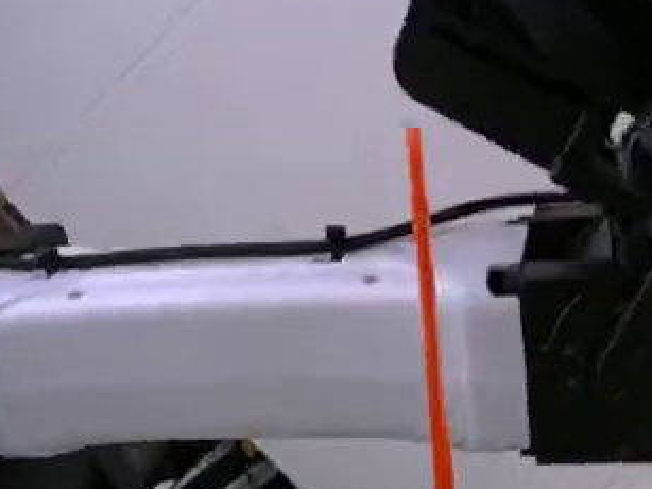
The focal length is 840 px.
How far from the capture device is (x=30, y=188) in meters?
0.828

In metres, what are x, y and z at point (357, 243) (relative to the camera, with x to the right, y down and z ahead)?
(0.010, 0.000, 0.263)

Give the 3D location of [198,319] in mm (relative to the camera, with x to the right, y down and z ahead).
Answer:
(-37, 23, 257)

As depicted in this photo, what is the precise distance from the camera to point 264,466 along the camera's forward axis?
6.188 ft

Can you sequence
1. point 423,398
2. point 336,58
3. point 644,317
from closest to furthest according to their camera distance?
point 644,317
point 423,398
point 336,58

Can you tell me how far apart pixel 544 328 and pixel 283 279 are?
0.264 feet

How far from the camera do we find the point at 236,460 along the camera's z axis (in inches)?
74.35

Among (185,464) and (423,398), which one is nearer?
(423,398)

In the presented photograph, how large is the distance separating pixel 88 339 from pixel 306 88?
0.535m

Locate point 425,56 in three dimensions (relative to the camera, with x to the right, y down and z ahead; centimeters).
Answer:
(2.5, -4.6, 21.0)

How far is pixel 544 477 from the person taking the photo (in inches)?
31.76

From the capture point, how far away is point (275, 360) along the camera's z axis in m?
0.252

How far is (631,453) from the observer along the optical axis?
0.216 meters

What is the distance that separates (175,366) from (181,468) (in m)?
1.735

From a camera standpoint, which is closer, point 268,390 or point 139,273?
point 268,390

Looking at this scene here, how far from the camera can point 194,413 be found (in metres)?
0.264

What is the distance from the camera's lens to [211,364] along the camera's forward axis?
0.259 meters

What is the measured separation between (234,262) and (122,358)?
1.78 inches

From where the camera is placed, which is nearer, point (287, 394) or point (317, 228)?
point (287, 394)

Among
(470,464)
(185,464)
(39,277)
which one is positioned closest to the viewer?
(39,277)

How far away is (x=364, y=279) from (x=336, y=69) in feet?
1.793

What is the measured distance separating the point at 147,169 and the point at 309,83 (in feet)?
0.553

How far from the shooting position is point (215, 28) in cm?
77.5
